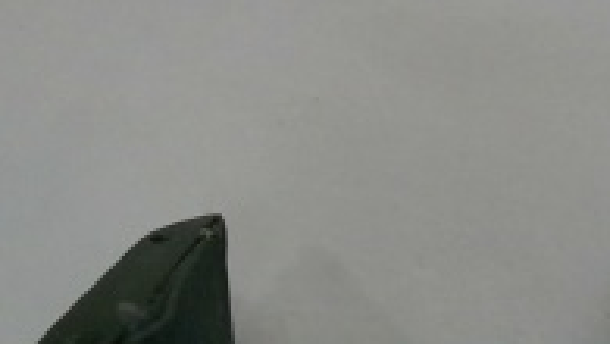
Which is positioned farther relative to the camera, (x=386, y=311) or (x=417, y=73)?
(x=417, y=73)

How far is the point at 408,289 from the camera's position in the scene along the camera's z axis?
0.12 m

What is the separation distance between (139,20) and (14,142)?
0.119 ft

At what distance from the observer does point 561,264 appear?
114mm

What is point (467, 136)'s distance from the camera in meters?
0.13

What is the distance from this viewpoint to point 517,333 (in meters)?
0.11

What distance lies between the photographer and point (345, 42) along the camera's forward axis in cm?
14.6

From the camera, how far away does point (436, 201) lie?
123mm

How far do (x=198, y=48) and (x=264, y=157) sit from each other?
0.103 feet

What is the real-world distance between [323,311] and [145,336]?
0.05 m

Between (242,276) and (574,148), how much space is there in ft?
0.22

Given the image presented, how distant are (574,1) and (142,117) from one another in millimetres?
95

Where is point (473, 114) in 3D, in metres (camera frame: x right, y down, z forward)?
(0.034, -0.011, 0.132)

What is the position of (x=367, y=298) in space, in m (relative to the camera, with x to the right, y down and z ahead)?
(0.011, 0.022, 0.115)

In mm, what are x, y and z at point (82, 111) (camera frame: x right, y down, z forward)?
(-43, -12, 142)

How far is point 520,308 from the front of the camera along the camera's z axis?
0.11m

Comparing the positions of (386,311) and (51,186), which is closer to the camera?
(386,311)

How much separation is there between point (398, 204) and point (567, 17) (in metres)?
0.06

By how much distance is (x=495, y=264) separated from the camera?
0.12 meters

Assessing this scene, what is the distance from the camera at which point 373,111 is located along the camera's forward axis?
135 mm
